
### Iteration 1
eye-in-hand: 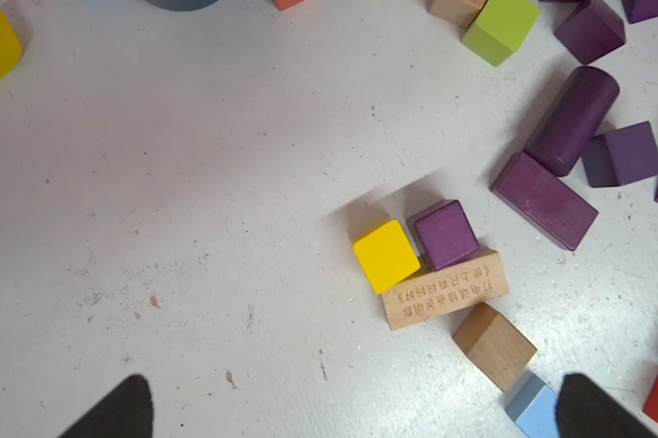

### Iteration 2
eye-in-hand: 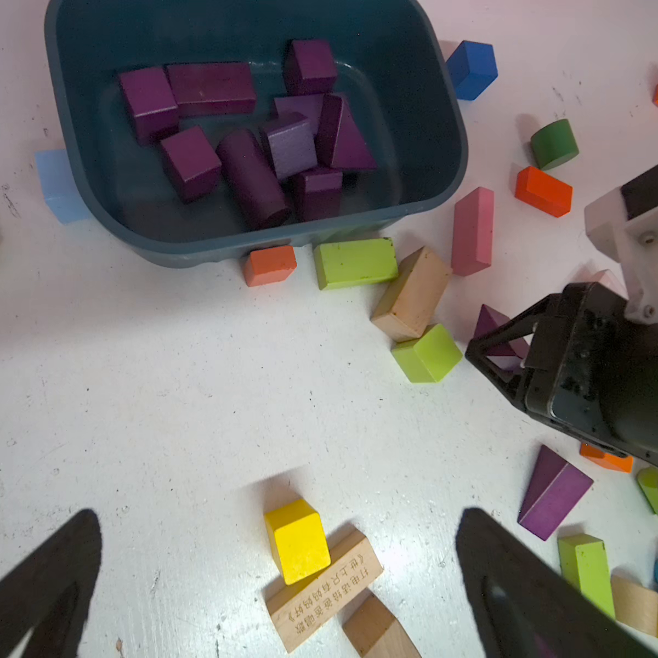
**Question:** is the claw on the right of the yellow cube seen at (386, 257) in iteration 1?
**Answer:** No.

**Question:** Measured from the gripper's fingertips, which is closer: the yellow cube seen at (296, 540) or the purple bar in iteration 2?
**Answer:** The yellow cube.

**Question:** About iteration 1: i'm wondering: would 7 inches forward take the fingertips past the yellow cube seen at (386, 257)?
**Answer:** Yes.

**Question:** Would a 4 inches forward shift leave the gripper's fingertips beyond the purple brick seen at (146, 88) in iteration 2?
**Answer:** No.

